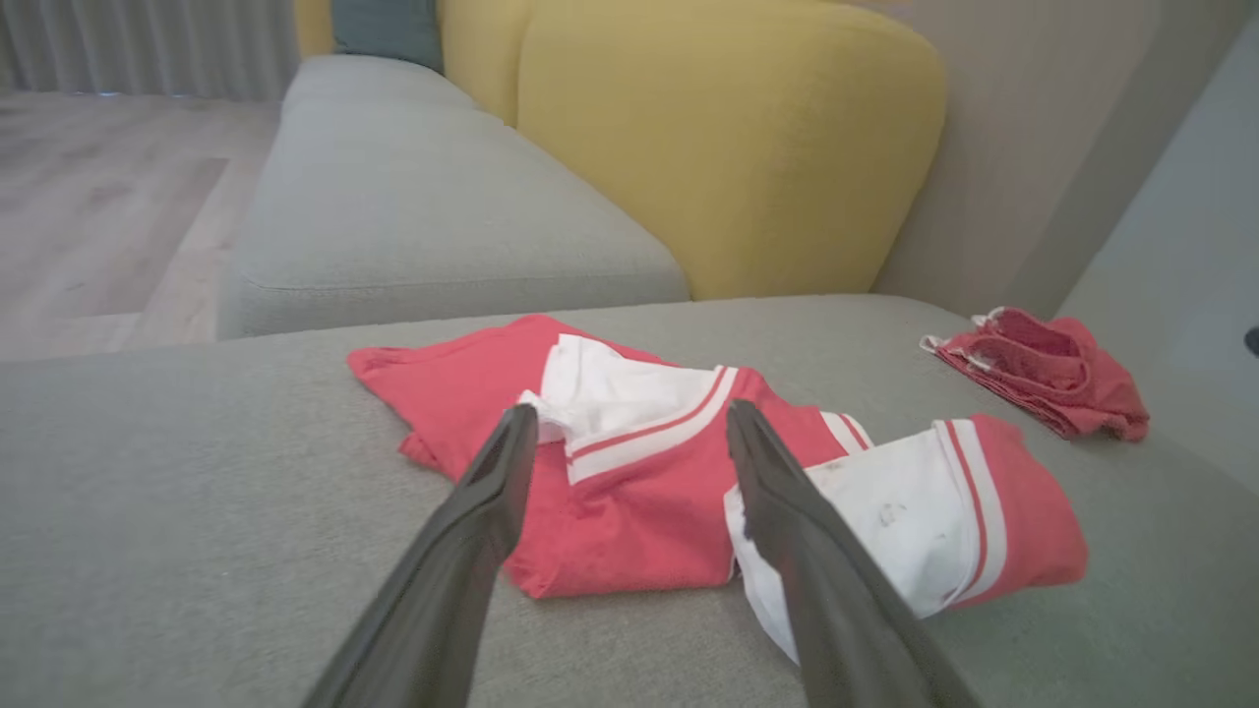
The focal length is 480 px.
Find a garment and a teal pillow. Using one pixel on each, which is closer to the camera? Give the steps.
Garment: at (1034, 360), depth ≈ 40.2 cm
Teal pillow: at (382, 28), depth ≈ 203.7 cm
Compare the depths: 40.2 < 203.7
Answer: garment
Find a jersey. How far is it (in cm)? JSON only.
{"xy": [623, 534], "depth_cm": 21.1}
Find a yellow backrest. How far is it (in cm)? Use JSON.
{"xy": [741, 111], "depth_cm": 62.3}
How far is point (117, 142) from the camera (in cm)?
173.2
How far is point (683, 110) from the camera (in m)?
0.72
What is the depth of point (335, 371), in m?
0.30
